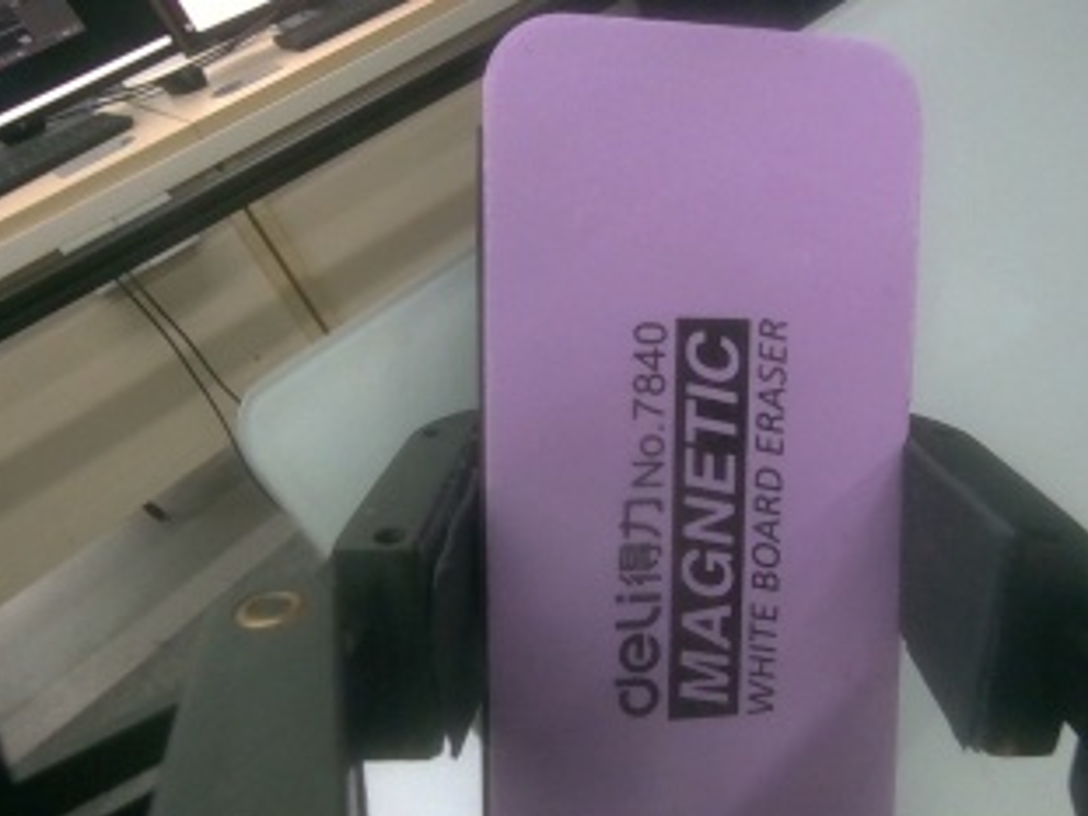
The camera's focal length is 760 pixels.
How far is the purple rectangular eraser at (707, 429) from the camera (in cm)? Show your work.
Real size ≈ 4.5 cm
Edges: (484, 429), (904, 429)
Size in the image = 904 - 484 = 420 px
Distance from the camera = focal length · real size / size in the image = 760 · 4.5 / 420 = 8.1 cm
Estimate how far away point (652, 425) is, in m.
0.078
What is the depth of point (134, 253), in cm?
86.7
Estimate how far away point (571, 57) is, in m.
0.078
